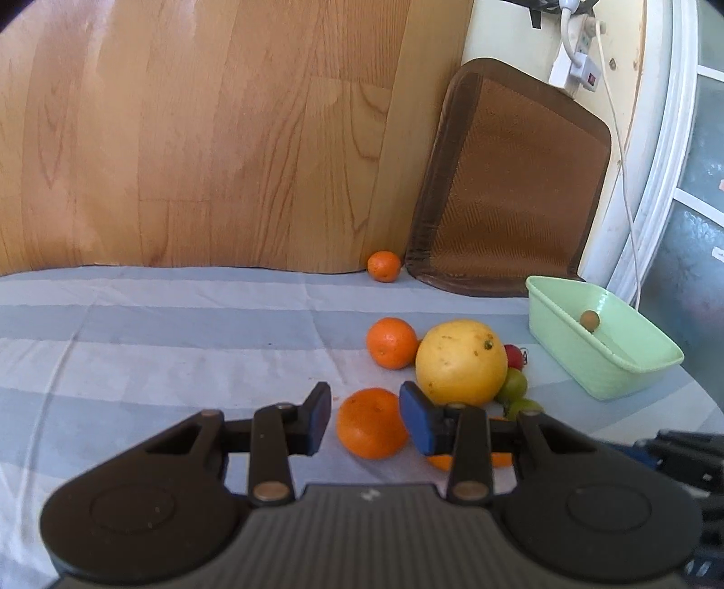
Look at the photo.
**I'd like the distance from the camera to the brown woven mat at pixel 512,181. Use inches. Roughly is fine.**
17

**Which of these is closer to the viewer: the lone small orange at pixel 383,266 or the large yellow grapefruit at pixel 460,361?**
large yellow grapefruit

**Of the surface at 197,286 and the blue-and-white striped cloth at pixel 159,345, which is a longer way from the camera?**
surface at 197,286

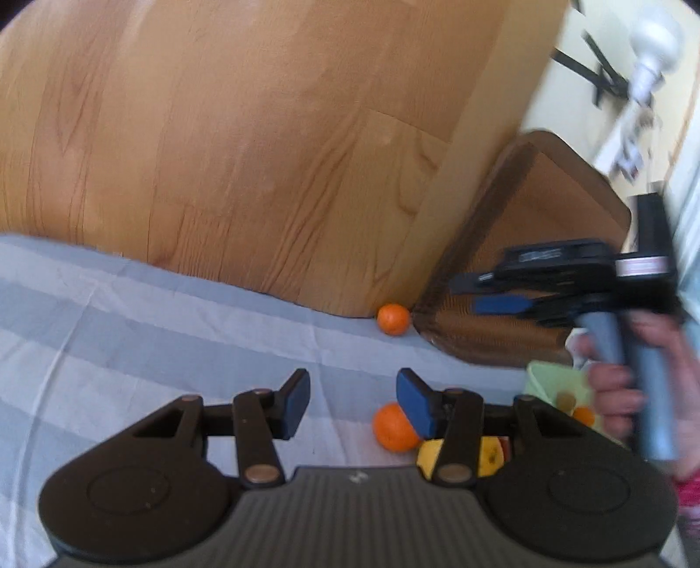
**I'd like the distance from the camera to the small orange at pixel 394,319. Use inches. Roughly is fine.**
15

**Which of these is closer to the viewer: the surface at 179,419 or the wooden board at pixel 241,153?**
surface at 179,419

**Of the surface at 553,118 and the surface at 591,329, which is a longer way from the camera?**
surface at 553,118

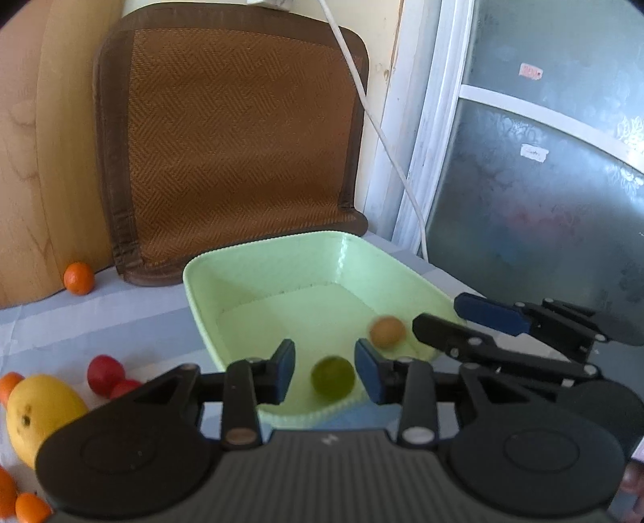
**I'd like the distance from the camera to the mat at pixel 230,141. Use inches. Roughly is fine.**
13

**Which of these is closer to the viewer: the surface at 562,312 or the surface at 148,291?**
surface at 562,312

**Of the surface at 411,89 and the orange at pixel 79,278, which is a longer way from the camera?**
surface at 411,89

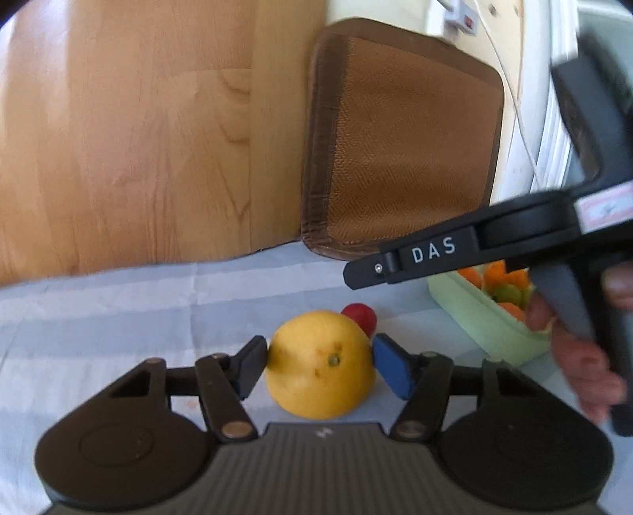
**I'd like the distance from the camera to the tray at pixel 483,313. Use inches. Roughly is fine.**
8

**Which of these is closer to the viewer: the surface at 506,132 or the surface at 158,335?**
surface at 158,335

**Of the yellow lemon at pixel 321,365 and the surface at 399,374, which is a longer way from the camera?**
yellow lemon at pixel 321,365

